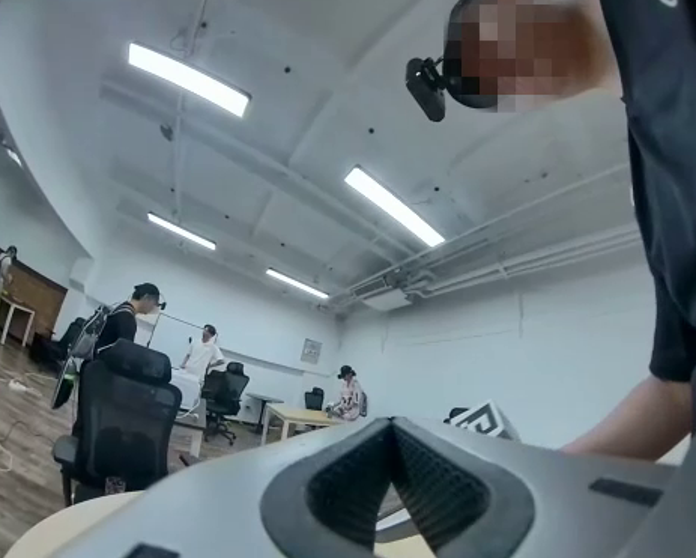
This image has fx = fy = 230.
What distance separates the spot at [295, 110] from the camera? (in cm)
About 233.1cm.

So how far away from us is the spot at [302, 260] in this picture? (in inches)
About 181.9in.

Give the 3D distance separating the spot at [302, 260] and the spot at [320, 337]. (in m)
About 2.047m.

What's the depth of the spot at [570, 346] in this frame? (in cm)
About 175.8cm.

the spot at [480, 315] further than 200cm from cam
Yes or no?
Yes.

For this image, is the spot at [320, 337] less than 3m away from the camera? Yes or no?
No.

